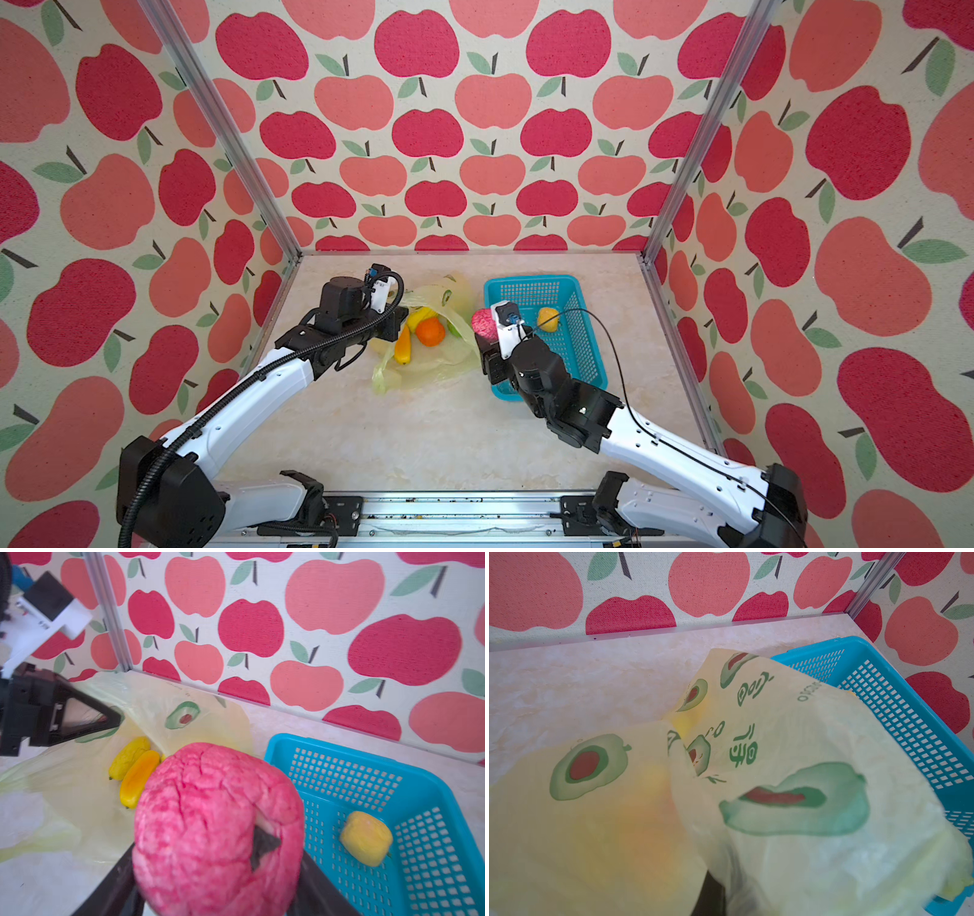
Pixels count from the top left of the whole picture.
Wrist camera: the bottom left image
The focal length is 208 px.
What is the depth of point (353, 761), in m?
0.360
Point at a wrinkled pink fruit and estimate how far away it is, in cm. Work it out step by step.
Location: (218, 806)
Opposite edges: (134, 831), (305, 831)
Apparent size = 305 - 134 = 171 px
True size ≈ 6.2 cm
Distance from the camera = focal length * true size / apparent size = 208 * 6.2 / 171 = 7.5 cm
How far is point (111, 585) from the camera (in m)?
0.683
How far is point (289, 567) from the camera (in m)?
0.455
